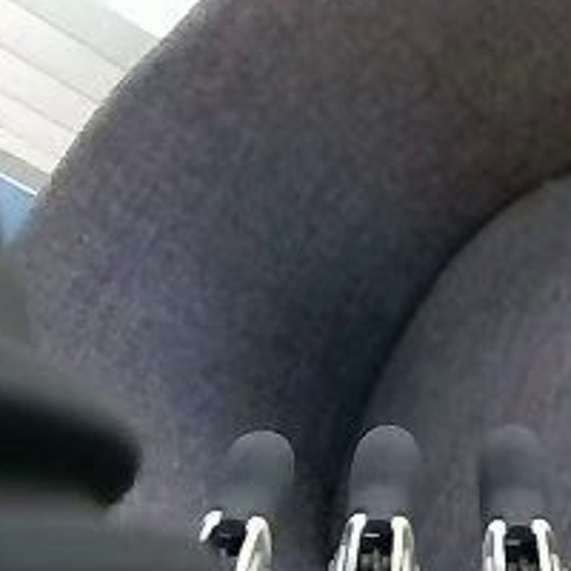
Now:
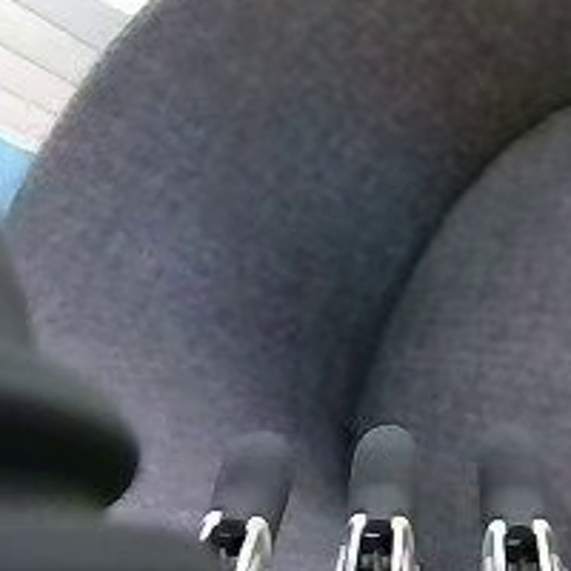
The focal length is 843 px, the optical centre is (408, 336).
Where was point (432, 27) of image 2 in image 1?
[427, 93]
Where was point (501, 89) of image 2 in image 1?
[495, 156]
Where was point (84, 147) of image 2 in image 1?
[82, 193]
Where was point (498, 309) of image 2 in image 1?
[475, 388]
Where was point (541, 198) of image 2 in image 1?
[525, 275]
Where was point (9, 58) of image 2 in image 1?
[32, 73]
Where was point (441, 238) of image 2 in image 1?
[430, 299]
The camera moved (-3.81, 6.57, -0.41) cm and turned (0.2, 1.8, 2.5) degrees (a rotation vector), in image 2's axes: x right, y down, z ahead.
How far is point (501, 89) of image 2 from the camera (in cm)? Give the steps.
In image 1: (495, 156)
Lens distortion: small
With the camera's turn undone = (495, 156) rotated by (-0.2, -1.8, -2.5) degrees = (460, 157)
Disparity in y = 157 - 89 = 68 px
Pixels from centre = 157 - 336 = -179 px
Depth = (focal length * move down - pixels from centre * move ahead) / disparity = (843 * 6.57 - (-179) * (-0.41)) / 68 = (5538.51 - 73.39) / 68 = 5465.12 / 68 = 80.4 cm
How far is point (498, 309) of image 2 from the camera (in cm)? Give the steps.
In image 1: (475, 388)
Lens distortion: small
With the camera's turn undone = (475, 388) rotated by (-0.2, -1.8, -2.5) degrees = (451, 388)
Disparity in y = 388 - 309 = 79 px
Pixels from centre = 388 - 336 = 52 px
Depth = (focal length * move down - pixels from centre * move ahead) / disparity = (843 * 6.57 - 52 * (-0.41)) / 79 = (5538.51 - (-21.32)) / 79 = 5559.83 / 79 = 70.4 cm
